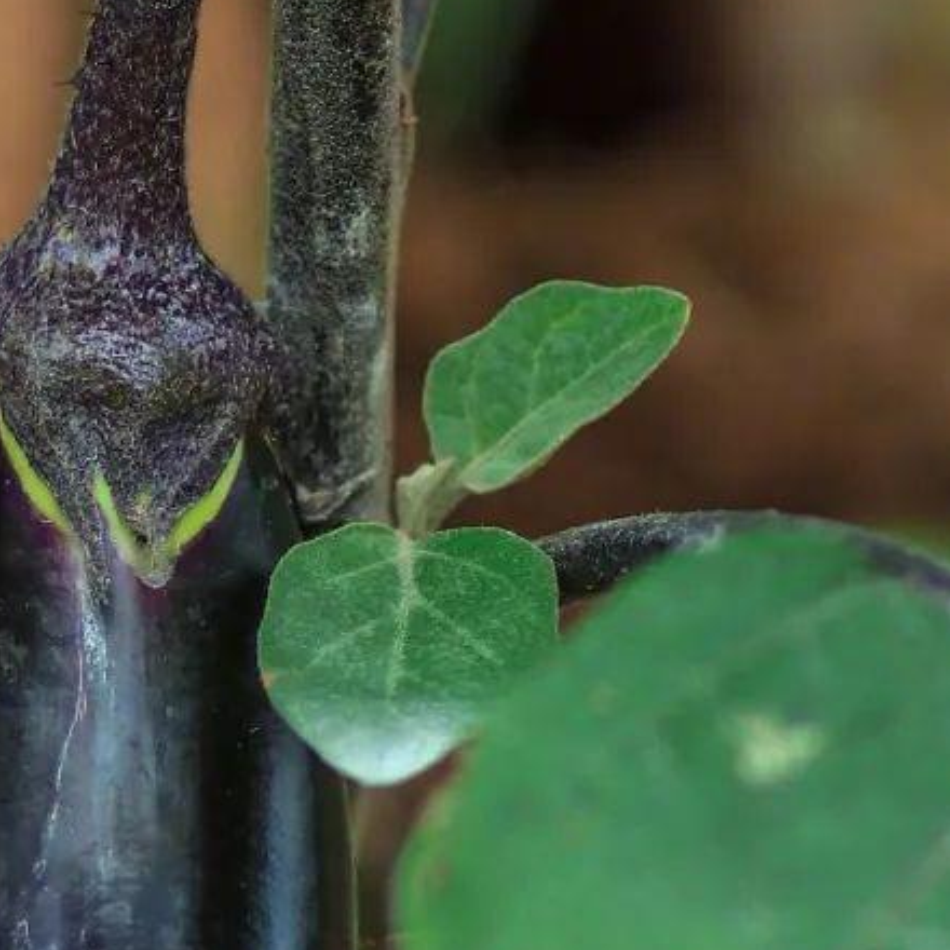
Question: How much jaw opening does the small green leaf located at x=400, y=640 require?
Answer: 1.3 inches.

